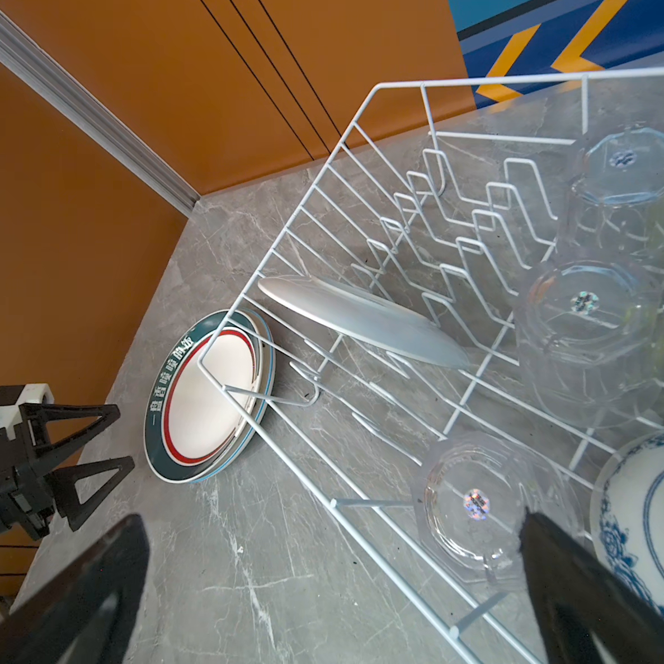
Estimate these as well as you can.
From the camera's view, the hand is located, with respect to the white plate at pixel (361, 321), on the left.
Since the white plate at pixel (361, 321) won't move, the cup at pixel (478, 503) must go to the left in the image to meet it.
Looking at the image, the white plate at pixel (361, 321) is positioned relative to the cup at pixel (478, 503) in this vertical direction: up.
